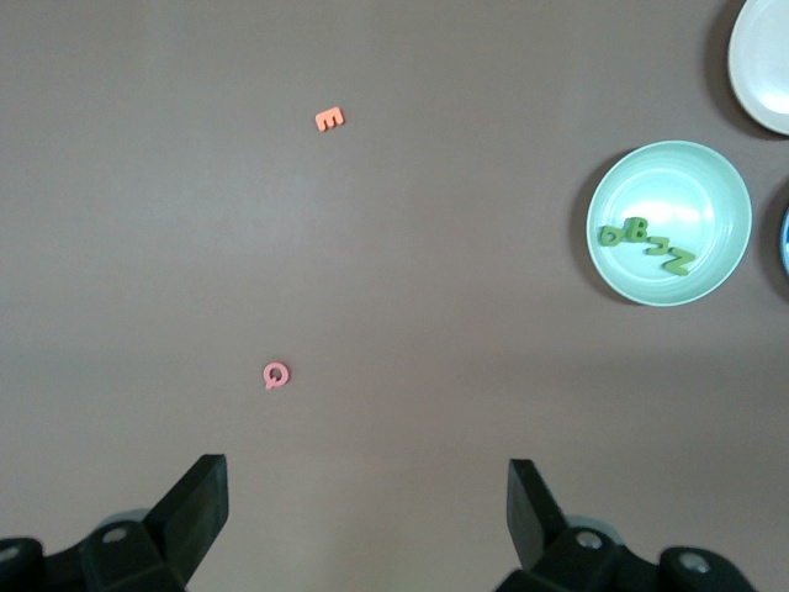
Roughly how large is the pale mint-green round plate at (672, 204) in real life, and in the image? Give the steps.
Physical span ≈ 19.8 cm
Edge pixels: (669, 141), (669, 305)
Span in the image = 305 − 141 = 164 px
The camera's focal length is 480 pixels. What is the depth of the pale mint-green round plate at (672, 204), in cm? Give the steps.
Depth = focal length × physical span ÷ span in the image = 480 × 19.8 ÷ 164 = 58.0 cm
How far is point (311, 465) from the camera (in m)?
0.65
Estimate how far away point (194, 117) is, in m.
0.60
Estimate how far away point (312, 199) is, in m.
0.61
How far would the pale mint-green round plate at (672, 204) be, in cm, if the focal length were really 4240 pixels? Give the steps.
Depth = focal length × physical span ÷ span in the image = 4240 × 19.8 ÷ 164 = 511.9 cm
